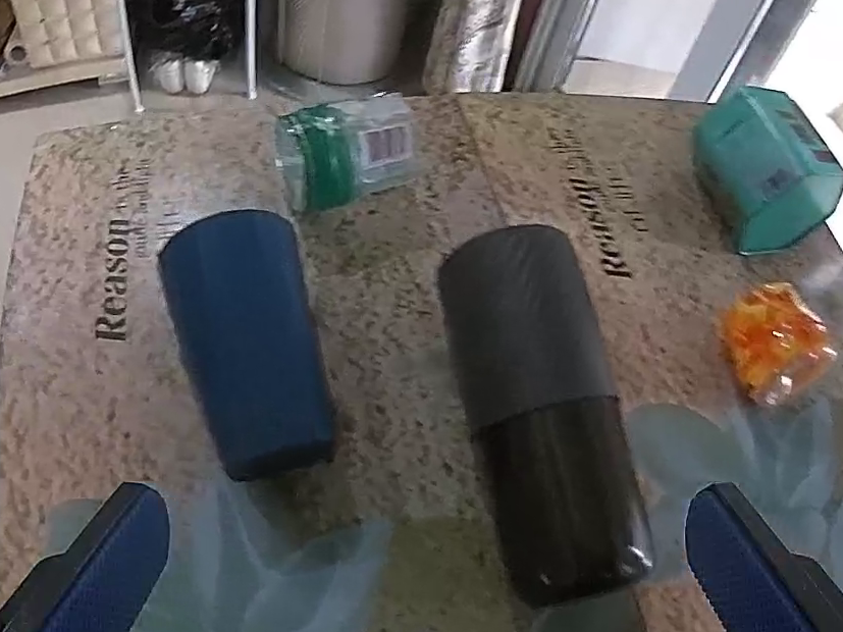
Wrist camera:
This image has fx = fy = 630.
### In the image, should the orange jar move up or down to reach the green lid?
up

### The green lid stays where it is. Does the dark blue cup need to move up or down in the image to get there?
up

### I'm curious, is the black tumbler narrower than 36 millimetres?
no

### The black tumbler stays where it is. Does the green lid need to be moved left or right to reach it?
right

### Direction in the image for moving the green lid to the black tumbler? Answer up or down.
down

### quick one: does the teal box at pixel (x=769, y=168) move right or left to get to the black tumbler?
left

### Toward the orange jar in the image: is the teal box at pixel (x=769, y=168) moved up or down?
down

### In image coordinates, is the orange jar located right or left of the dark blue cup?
right

